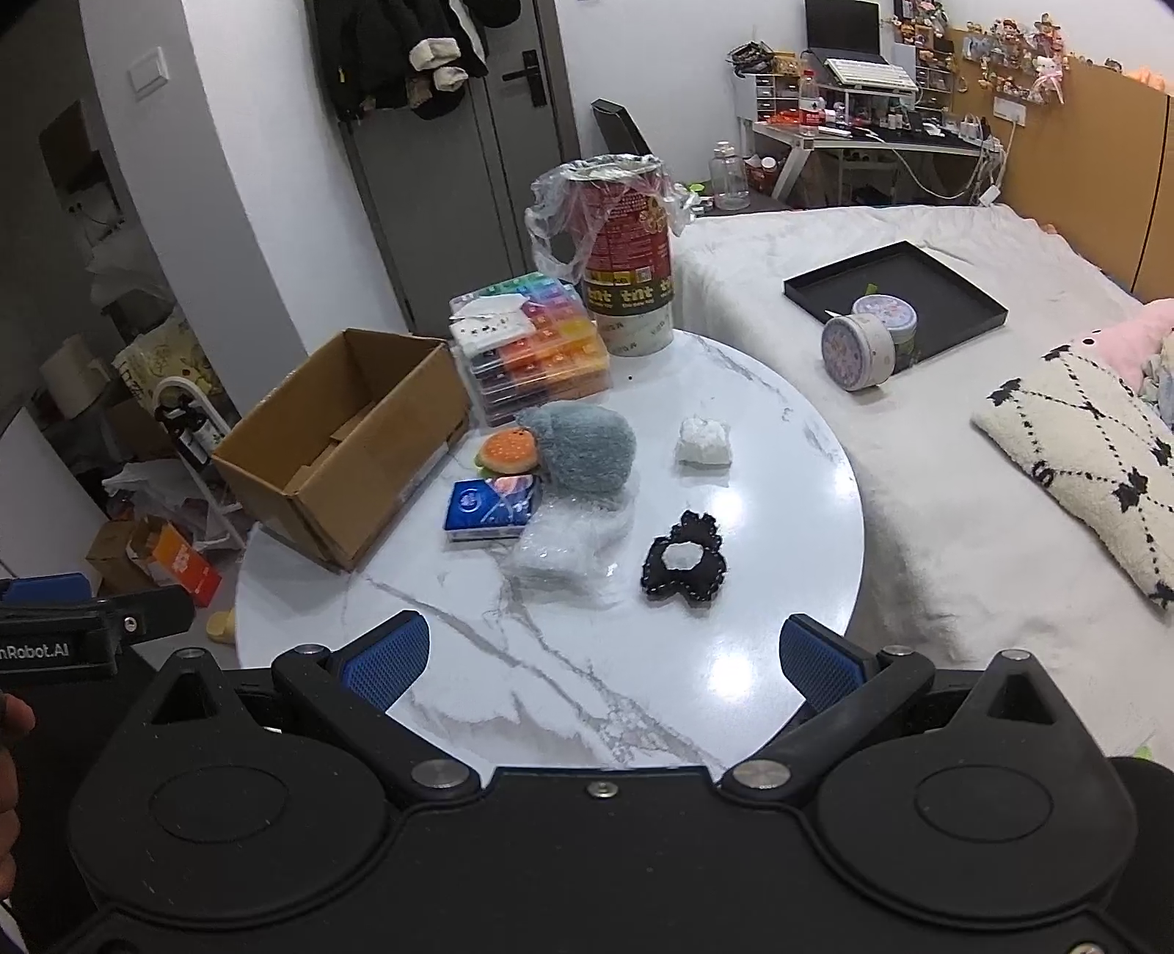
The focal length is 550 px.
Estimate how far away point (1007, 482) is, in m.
0.70
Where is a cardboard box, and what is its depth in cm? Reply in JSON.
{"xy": [332, 511], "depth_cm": 38.7}
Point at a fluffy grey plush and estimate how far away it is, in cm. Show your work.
Position in the image: (585, 442)
Edges: (536, 442), (634, 453)
Span in pixels = √((634 - 536)² + (453 - 442)²) = 99 px
True span ≈ 7.3 cm
Depth = focal length × true span / span in pixels = 550 × 7.3 / 99 = 40.6 cm
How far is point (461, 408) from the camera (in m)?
0.50
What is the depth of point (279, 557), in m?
0.45
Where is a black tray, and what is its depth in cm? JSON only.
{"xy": [955, 312], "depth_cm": 99.3}
